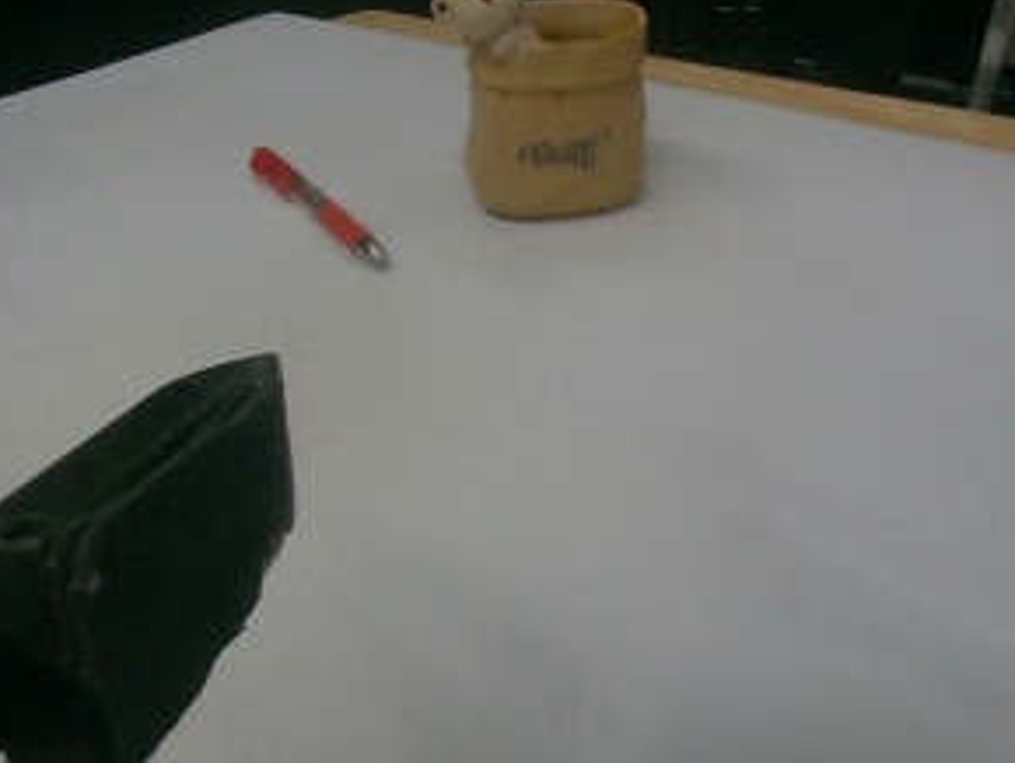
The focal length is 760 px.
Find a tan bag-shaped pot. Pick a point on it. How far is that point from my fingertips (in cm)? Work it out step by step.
Where the fingertips would meet: pixel (643, 387), depth: about 11.2 cm
Tan bag-shaped pot: pixel (554, 138), depth: about 31.4 cm
Ahead = object depth - fingertip depth = 31.4 - 11.2 = 20.2 cm
Right of the fingertips: about -2.1 cm
Down from the fingertips: about -9.1 cm
Total distance = sqrt(ahead^2 + right^2 + down^2) = sqrt(20.2^2 + (-2.1)^2 + (-9.1)^2) = 22.3 cm
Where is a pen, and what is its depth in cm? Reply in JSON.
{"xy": [271, 169], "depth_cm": 38.0}
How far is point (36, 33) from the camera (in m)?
0.632
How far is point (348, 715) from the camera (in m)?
0.169
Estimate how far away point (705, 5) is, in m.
1.701
